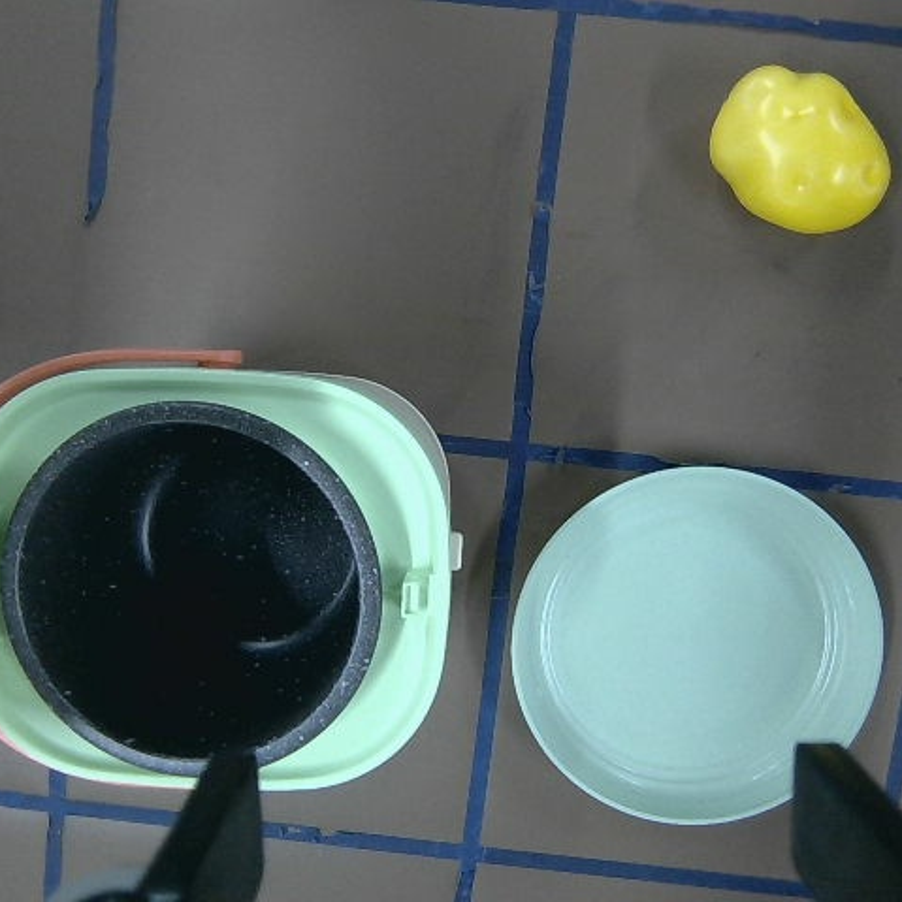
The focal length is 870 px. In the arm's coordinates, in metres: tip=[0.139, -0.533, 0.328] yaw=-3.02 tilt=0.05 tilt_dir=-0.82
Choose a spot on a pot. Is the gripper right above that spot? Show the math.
Pot: pixel (179, 609)
Spot straight below the gripper: (499, 524)
Error right in the picture: about -0.155 m
Error up in the picture: about -0.028 m
Picture right, in the arm's axes = (cos(yaw), sin(yaw)) = (cos(-3.02), sin(-3.02)) = (-0.993, -0.121)
Picture up, in the arm's axes = (-sin(yaw), cos(yaw)) = (0.121, -0.993)
Move = error right * picture right + error up * picture up = -0.155 * (-0.993, -0.121) + (-0.028) * (0.121, -0.993) = (0.151, 0.047) m
Goal = tip + move = (0.139, -0.533) + (0.151, 0.047) = (0.290, -0.486) m
Distance to move = sqrt(0.151^2 + 0.047^2) = 0.158 m
Lined up (within 0.02 m)? 0.158 >= 0.02, so no
